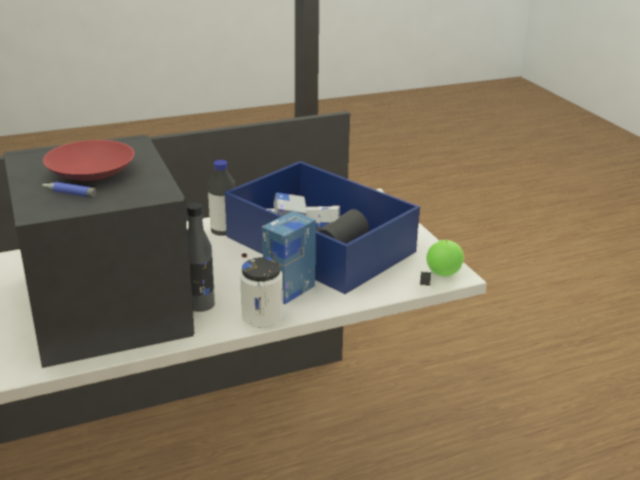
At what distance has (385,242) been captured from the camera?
182.9 centimetres

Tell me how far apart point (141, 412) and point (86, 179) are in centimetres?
122.2

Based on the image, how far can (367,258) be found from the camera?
5.892 feet

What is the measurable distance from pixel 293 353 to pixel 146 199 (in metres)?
1.314

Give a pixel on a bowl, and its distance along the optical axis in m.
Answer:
(89, 159), 1.637 m

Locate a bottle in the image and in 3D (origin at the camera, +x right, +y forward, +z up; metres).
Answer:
[200, 260], at (-0.240, 1.654, -0.041)

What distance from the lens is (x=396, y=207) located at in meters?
1.933

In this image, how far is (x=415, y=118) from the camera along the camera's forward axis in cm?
491.3

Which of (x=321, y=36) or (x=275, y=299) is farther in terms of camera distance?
(x=321, y=36)

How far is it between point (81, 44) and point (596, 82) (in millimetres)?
3009

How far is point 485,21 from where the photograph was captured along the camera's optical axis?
5383mm

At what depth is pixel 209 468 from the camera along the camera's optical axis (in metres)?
2.351

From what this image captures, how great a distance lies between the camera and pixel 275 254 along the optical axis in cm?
169.8

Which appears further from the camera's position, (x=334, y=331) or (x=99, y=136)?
(x=99, y=136)

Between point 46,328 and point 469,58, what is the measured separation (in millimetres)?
4448

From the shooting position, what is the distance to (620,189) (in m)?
4.062

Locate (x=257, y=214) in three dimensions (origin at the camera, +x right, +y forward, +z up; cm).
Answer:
(-14.3, 188.6, 5.8)

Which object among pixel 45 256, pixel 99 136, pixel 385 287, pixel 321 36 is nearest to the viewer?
pixel 45 256

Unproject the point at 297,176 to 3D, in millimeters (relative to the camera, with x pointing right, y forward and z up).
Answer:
(-58, 2115, 163)
